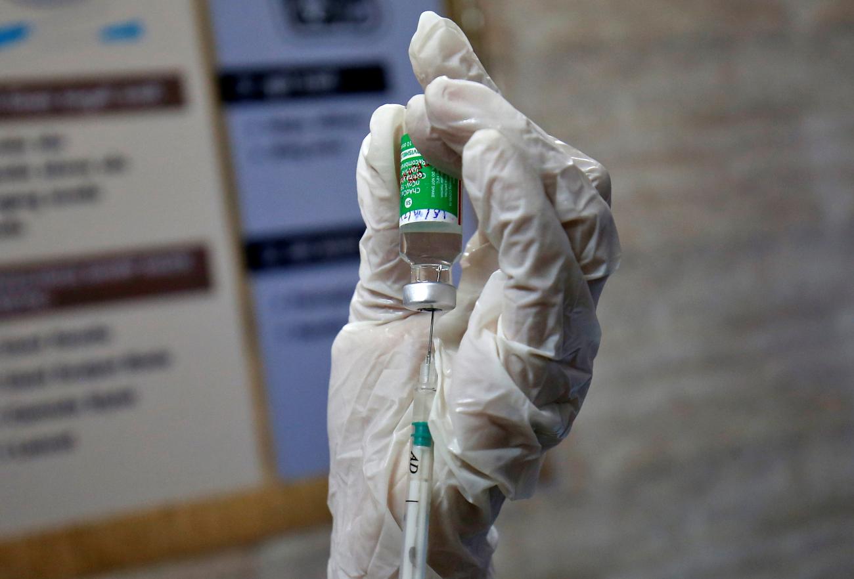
Question: From the vaccine vial located at (429,230), how far is the metal vial cap located at (429,297)?
1) 0.9 in
2) 1.6 in
3) 0.5 in
4) 2.8 in
Answer: 1)

Question: how long is the metal vial cap located at (429,297) actually, not in the image
1) 0.3 in
2) 0.7 in
Answer: 2)

Question: What's the minimum gripper opening that fits around the vaccine vial located at (429,230)?
1) 0.8 in
2) 0.4 in
Answer: 1)

Question: What's the span of the vaccine vial located at (429,230) along its longest direction?
1) 4.6 in
2) 9.1 in
3) 2.3 in
4) 17.9 in
Answer: 3)

